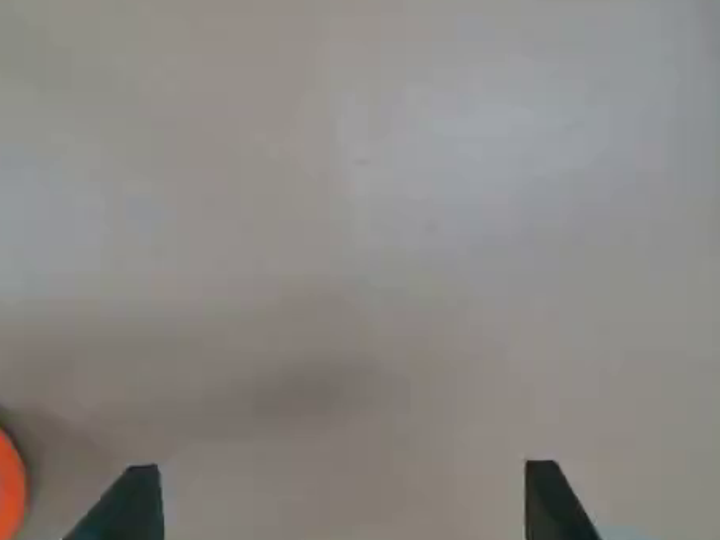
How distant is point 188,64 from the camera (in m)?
0.641

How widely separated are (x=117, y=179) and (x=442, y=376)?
404mm

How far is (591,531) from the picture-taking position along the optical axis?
0.106m

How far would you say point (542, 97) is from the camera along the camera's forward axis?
24.47 inches

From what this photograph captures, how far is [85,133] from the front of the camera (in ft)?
2.151

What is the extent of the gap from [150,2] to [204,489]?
1.721 feet

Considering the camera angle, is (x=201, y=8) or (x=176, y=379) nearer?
(x=201, y=8)

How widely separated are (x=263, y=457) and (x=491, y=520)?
257mm

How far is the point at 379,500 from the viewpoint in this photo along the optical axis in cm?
67.9

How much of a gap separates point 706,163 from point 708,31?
13.4 centimetres

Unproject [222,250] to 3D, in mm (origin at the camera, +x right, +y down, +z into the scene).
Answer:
(-146, -21, 660)

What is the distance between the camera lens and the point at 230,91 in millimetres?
641

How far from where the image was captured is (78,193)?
2.176 ft

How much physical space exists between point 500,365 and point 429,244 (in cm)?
15.0

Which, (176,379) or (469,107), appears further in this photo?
(176,379)

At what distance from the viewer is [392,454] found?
2.207 ft

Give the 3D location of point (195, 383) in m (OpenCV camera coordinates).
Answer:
(-0.178, 0.122, 0.678)

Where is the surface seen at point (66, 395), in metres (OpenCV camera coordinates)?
(-0.321, 0.137, 0.689)

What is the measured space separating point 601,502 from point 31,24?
79.2 cm

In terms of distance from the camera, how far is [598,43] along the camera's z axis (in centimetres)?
61.2
